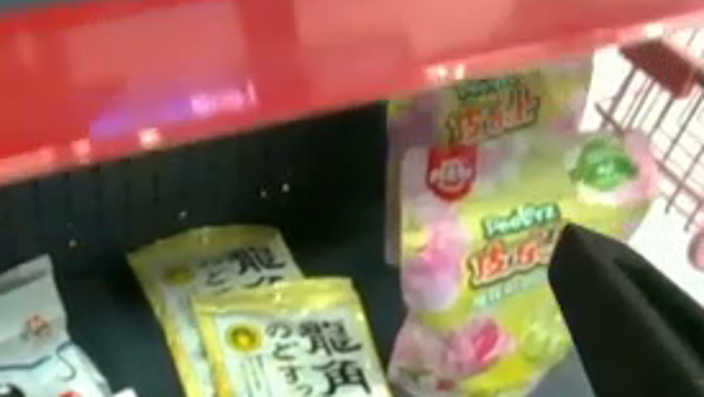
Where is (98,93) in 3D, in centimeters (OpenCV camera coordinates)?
(-6.5, -2.7, 21.1)

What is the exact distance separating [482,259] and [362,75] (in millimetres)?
347

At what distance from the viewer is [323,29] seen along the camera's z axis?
0.788 ft

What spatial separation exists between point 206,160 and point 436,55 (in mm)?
430

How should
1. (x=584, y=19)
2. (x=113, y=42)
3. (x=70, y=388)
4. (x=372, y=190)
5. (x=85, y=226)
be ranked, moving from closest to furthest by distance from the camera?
(x=113, y=42), (x=584, y=19), (x=70, y=388), (x=85, y=226), (x=372, y=190)

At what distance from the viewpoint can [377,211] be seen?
0.760 metres

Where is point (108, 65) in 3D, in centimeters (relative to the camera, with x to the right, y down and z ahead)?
(-6.2, -3.4, 21.2)

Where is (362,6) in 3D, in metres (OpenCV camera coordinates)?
(0.002, -0.053, 0.245)

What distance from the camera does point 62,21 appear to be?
8.06 inches

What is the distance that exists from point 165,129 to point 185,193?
460 mm

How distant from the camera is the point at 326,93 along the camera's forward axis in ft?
0.801

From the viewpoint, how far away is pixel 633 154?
0.595 m

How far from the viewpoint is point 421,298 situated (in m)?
0.581

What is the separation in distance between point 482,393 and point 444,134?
0.651ft

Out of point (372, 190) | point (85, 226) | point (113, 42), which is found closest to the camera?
point (113, 42)

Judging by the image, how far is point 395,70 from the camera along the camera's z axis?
25.3 cm

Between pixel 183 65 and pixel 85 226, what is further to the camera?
pixel 85 226

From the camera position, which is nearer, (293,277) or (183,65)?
(183,65)

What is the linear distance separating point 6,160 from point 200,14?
6.3cm

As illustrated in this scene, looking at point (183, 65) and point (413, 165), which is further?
point (413, 165)

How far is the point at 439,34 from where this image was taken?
10.18 inches

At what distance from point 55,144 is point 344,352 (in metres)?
0.445

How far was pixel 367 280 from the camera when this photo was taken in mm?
700
